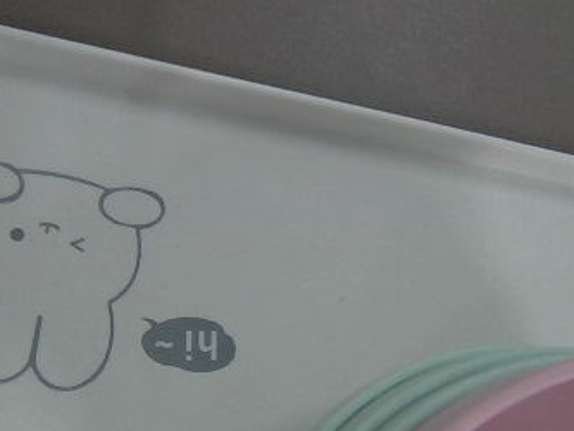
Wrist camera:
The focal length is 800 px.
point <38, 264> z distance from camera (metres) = 0.227
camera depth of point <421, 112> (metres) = 0.267
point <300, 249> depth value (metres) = 0.249
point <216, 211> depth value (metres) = 0.243
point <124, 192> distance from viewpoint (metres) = 0.236
